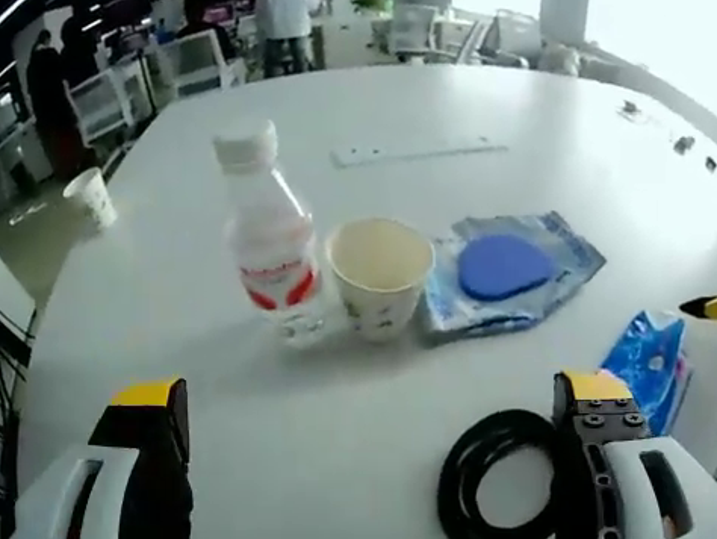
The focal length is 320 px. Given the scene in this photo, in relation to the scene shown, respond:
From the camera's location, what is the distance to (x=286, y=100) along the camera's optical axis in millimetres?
664

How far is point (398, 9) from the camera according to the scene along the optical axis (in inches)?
92.22

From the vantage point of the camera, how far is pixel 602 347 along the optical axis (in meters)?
0.234

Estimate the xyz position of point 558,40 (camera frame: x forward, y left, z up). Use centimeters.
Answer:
(183.8, -175.9, 194.9)

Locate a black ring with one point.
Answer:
[499,482]

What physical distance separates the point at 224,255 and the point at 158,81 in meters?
3.103

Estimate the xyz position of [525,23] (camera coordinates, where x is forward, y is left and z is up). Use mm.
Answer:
(1564, -1217, 1742)

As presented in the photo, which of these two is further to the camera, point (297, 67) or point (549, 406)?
point (297, 67)

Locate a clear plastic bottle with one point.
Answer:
[266,244]

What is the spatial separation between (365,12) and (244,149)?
354.6cm

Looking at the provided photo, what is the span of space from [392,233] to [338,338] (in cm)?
9.8

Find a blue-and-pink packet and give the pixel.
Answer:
(649, 361)

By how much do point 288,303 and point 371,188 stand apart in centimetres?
24.4

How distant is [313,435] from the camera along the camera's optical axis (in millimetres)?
210

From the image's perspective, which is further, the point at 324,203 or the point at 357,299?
the point at 324,203

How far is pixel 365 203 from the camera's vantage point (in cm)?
38.4

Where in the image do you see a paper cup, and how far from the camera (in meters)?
(378, 271), 0.253 meters

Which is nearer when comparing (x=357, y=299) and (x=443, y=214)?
(x=357, y=299)

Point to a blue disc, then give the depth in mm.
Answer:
(505, 268), 290 mm

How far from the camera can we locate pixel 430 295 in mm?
262

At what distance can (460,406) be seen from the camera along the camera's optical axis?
8.62 inches

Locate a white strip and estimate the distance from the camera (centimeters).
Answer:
(416, 150), 47.0 centimeters

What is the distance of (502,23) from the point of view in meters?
1.555
